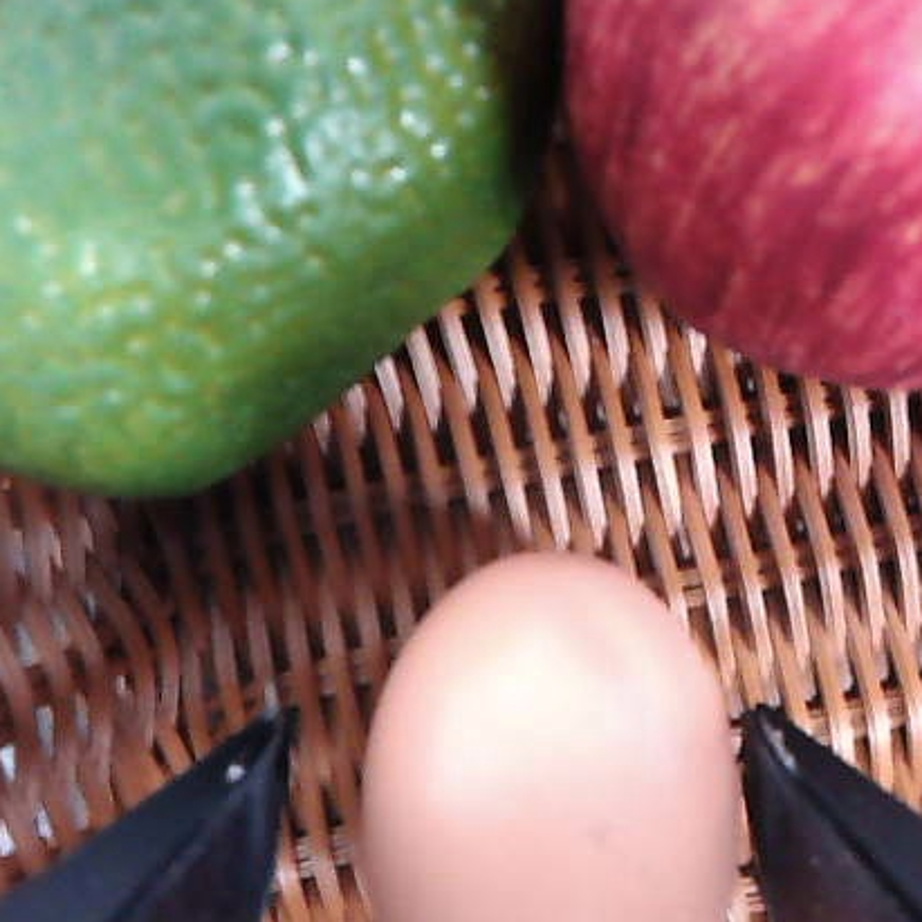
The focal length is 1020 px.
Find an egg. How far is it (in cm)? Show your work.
Position in the image: (550, 826)
Edge pixels: (364, 794), (736, 794)
Span in the image = 736 - 364 = 372 px
True span ~ 4.2 cm
Depth = focal length * true span / span in the image = 1020 * 4.2 / 372 = 11.5 cm
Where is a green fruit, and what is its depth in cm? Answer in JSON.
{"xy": [155, 194], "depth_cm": 8.6}
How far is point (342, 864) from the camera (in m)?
0.15
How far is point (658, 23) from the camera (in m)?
0.08
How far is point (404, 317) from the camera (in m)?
0.11
